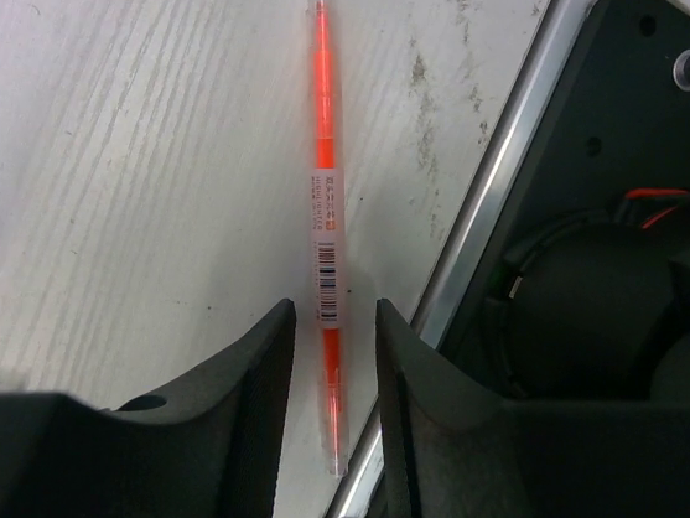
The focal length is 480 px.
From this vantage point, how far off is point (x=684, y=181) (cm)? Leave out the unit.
16.5
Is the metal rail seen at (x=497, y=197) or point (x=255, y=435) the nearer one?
point (x=255, y=435)
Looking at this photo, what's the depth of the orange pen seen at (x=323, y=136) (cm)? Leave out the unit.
14.5
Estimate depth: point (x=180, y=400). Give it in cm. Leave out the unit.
7.5
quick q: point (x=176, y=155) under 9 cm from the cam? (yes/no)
No.
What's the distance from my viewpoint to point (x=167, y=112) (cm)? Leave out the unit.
13.6
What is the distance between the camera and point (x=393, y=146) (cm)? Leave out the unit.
15.0
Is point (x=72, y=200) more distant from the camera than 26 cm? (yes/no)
No.
